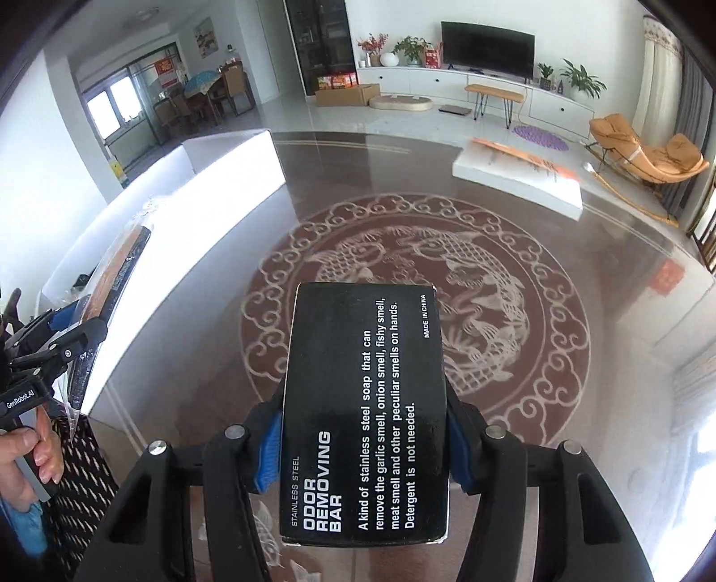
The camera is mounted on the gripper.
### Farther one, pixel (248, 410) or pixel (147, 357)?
pixel (147, 357)

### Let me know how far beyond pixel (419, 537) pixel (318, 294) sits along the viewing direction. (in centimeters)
5.3 cm

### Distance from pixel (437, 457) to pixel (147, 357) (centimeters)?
33.5 cm

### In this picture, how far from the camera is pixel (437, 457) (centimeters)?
8.1 cm

